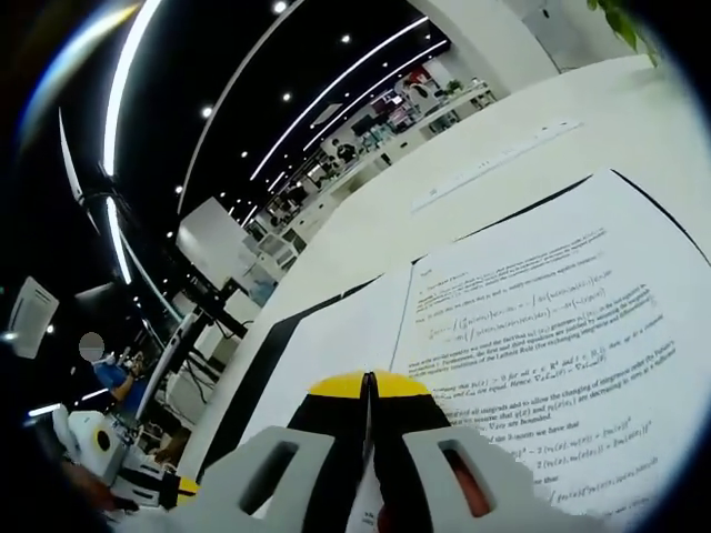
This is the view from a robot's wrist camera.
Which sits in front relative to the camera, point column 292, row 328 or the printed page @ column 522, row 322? the printed page @ column 522, row 322
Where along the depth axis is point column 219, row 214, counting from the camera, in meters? 4.049 m
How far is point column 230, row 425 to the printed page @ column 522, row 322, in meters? 0.347 m
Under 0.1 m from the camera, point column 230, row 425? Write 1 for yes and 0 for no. 0
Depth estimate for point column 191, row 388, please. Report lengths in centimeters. 105.1 cm
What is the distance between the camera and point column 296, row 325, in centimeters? 32.5 cm
